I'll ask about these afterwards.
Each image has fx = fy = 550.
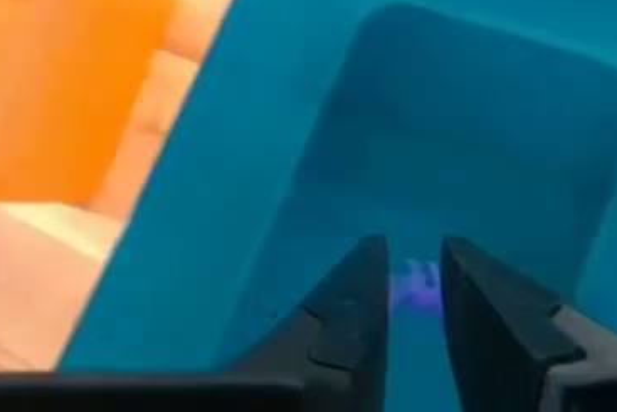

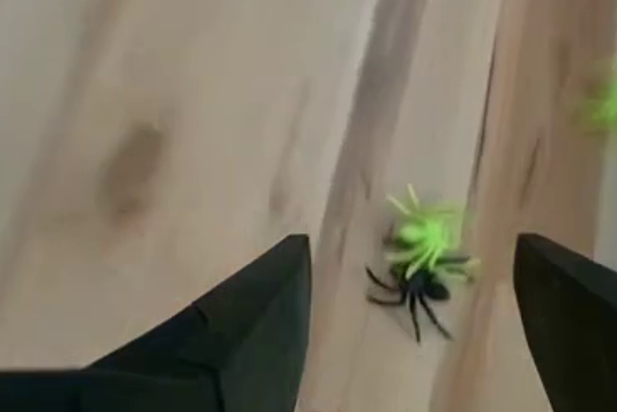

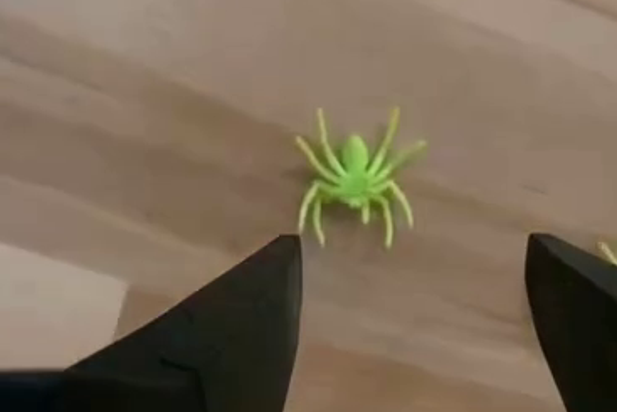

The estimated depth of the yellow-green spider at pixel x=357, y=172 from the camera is 129 millimetres.
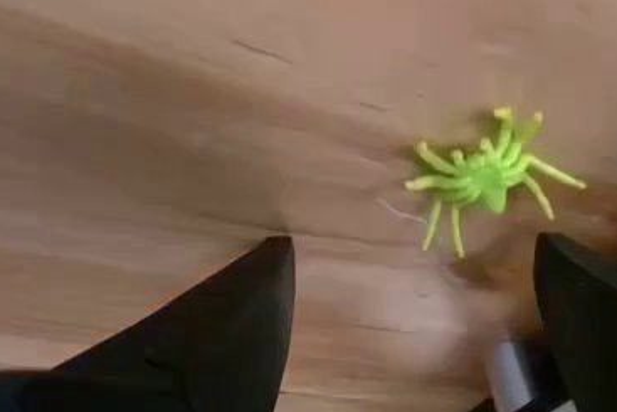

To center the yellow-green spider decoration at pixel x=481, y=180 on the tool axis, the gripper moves 9 millimetres to the right and 18 millimetres up.
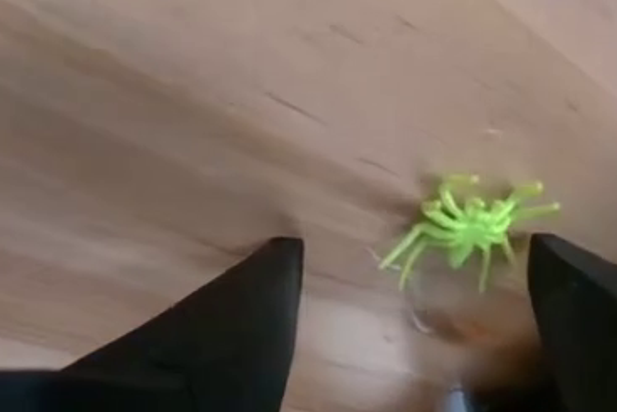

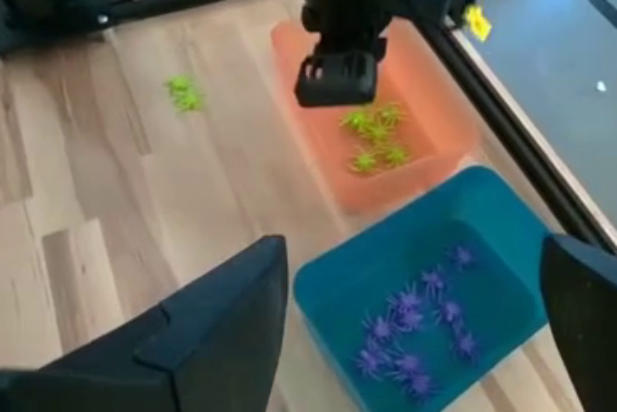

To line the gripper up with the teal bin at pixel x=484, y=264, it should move 85 millimetres to the right and 184 millimetres down.
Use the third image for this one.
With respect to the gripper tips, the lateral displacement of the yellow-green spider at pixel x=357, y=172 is 14 millimetres to the left.
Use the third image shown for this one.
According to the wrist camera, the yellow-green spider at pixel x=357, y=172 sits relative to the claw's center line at 8 millimetres up.
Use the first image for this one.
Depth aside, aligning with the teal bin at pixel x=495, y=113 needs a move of 34 millimetres to the right and 4 millimetres up.
